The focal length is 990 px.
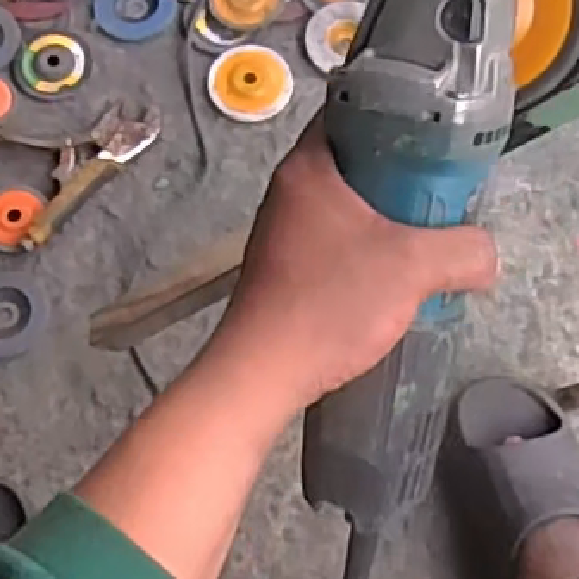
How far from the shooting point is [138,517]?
1.097ft

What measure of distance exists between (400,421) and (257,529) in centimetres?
57.2

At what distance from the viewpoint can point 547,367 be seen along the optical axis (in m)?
1.02

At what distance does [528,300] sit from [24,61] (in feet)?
2.07

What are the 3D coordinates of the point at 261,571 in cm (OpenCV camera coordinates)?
(-2.7, 26.0, 95.3)

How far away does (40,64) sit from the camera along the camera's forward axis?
1.13 meters

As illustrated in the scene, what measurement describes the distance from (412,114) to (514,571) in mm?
601

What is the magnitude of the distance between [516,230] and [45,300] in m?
0.51

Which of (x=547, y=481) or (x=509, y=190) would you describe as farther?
(x=509, y=190)

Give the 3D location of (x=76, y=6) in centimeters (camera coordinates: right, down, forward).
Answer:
(-26.0, -34.5, 116.6)

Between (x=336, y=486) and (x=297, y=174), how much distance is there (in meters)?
0.14

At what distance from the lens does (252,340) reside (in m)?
0.36

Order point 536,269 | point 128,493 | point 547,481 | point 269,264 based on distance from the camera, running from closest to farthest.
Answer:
point 128,493 < point 269,264 < point 547,481 < point 536,269

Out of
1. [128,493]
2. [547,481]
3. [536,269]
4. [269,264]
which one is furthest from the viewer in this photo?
[536,269]

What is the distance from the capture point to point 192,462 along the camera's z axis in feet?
1.14

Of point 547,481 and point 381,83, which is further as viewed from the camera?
point 547,481

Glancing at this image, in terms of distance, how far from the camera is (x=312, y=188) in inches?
15.30

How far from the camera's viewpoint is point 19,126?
1.11 meters

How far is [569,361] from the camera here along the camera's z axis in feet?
3.34

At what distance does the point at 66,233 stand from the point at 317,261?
0.74m

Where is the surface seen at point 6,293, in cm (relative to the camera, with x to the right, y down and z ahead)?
(-29.8, 0.4, 103.5)

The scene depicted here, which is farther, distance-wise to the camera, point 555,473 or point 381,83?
point 555,473

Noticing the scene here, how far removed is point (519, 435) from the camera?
0.93 metres
